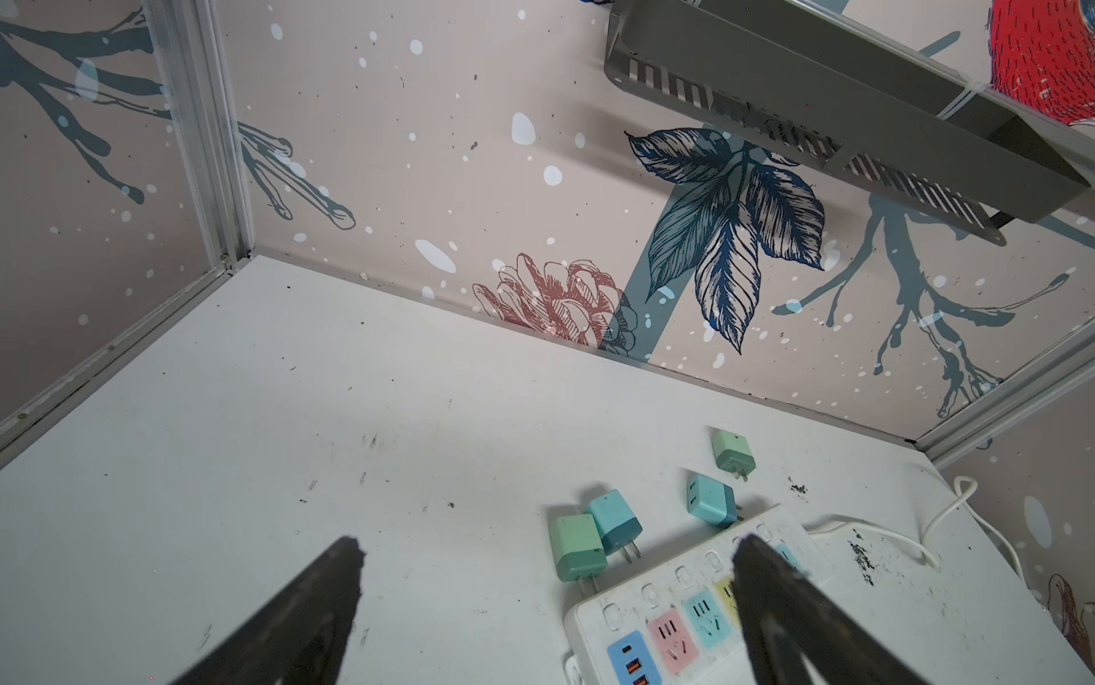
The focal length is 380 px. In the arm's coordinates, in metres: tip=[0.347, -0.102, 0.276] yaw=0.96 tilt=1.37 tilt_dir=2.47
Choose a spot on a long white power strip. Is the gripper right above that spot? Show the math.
Long white power strip: at (682, 623)
Spot straight below the gripper: below the image
Gap right in the image: about 0.202 m
Gap up in the image: about 0.068 m
Image right, in the arm's axes = (cos(yaw), sin(yaw)) = (cos(0.96), sin(0.96)) = (0.574, 0.819)
Image up, in the arm's axes = (-sin(yaw), cos(yaw)) = (-0.819, 0.574)
Move = gap right * image right + gap up * image up = 0.202 * (0.574, 0.819) + 0.068 * (-0.819, 0.574) = (0.060, 0.204) m
New position = tip + move = (0.347, -0.102) + (0.060, 0.204) = (0.407, 0.102) m
Length of the move = sqrt(0.060^2 + 0.204^2) = 0.213 m
Lined up (within 0.02 m)? 0.213 >= 0.02, so no
